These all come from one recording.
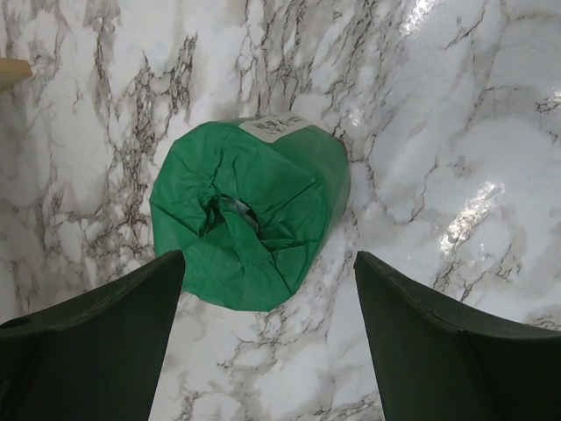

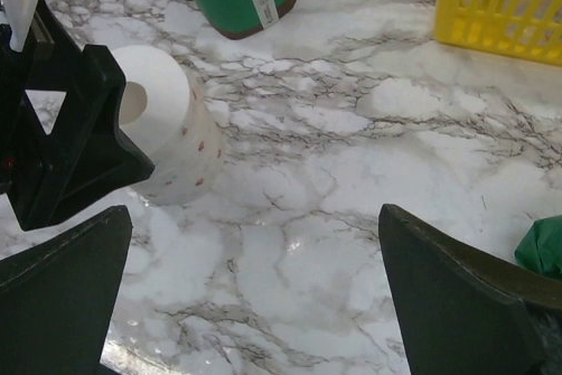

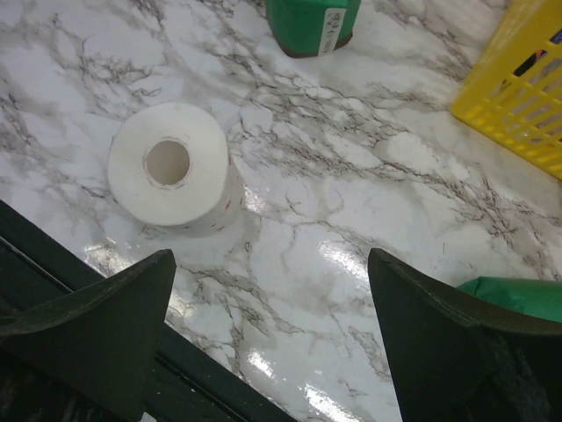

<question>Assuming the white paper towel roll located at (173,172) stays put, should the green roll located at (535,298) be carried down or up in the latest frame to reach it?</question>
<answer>up</answer>
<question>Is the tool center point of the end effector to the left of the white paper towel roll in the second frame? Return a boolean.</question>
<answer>false</answer>
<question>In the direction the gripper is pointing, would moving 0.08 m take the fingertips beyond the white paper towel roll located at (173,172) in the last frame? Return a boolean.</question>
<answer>false</answer>
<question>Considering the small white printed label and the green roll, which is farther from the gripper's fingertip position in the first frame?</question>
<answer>the small white printed label</answer>
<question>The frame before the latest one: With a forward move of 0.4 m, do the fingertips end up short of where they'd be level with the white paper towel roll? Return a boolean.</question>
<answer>false</answer>
